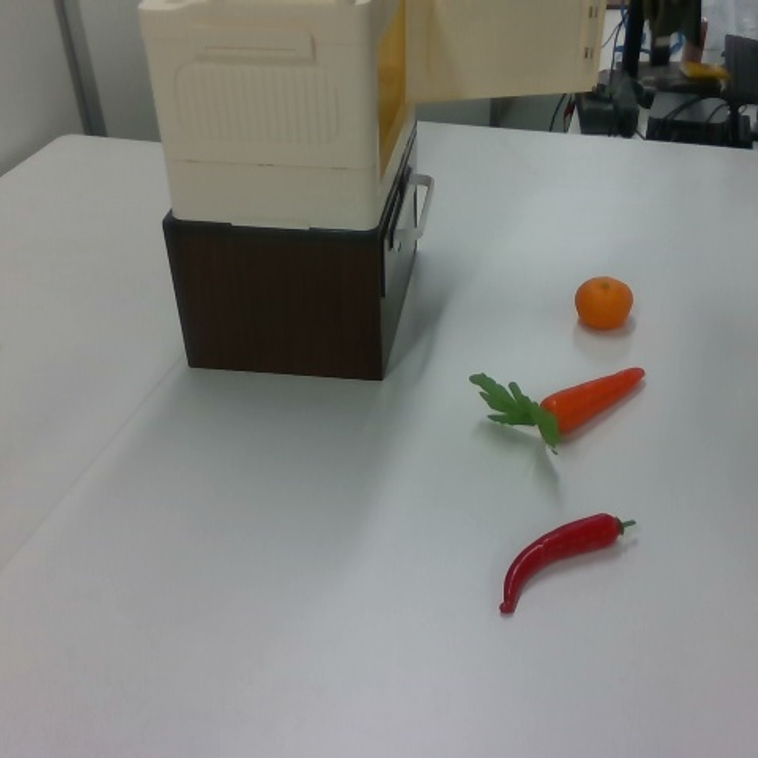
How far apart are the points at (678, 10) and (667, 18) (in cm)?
1.5
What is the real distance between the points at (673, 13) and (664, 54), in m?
0.066
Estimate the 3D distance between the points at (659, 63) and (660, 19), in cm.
7.5
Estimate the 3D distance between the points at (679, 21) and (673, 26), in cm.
1.5
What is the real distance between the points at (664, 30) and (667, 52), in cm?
3.7
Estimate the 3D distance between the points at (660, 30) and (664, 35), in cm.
2.3
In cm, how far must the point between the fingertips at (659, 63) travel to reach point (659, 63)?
0.7
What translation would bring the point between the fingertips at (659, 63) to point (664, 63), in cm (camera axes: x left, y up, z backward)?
-0.3, -0.2, 0.7
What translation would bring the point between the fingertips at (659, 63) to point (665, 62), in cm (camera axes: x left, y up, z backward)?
-0.3, -0.2, 1.3
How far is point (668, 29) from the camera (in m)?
1.075
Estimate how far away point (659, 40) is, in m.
1.099
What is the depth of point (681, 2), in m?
1.029
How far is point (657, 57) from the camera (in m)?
1.111
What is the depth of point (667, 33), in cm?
109.2
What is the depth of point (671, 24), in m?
1.074
